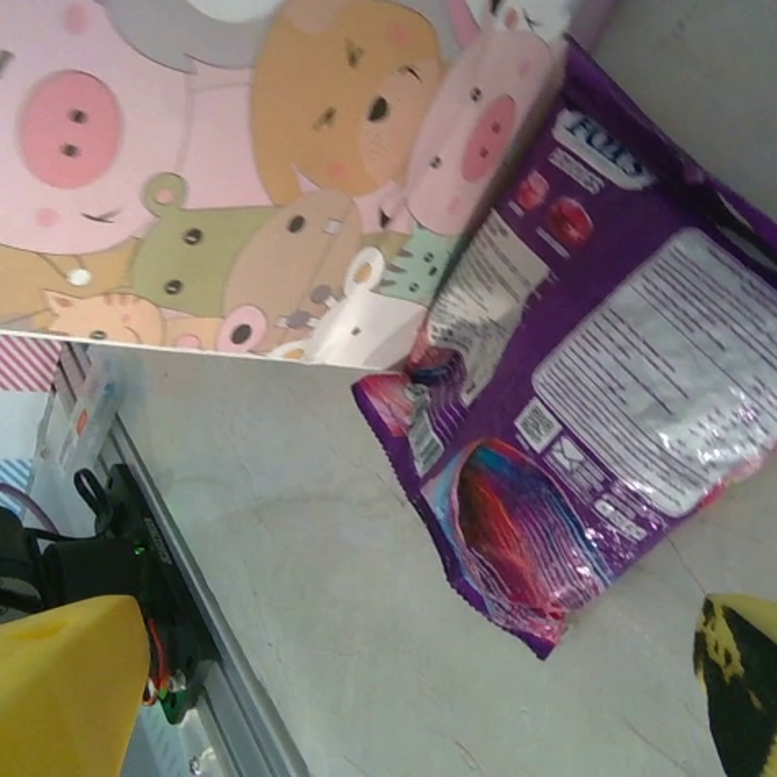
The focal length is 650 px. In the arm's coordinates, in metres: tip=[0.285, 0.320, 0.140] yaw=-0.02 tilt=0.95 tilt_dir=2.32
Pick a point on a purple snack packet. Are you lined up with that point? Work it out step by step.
Purple snack packet: pixel (630, 335)
Where the gripper would land, going straight down: (731, 556)
Error right in the image ≈ -0.010 m
Error up in the image ≈ 0.062 m
Image right, in the arm's axes = (cos(yaw), sin(yaw)) = (cos(-0.02), sin(-0.02)) = (1.000, -0.020)
Image up, in the arm's axes = (-sin(yaw), cos(yaw)) = (0.020, 1.000)
Move = error right × image right + error up × image up = -0.010 × (1.000, -0.020) + 0.062 × (0.020, 1.000) = (-0.009, 0.062) m
Target = tip + move = (0.285, 0.320) + (-0.009, 0.062) = (0.276, 0.382) m
Length of the move = √((-0.009)² + 0.062²) = 0.063 m
Lined up (within 0.02 m)? 0.063 ≥ 0.02, so no
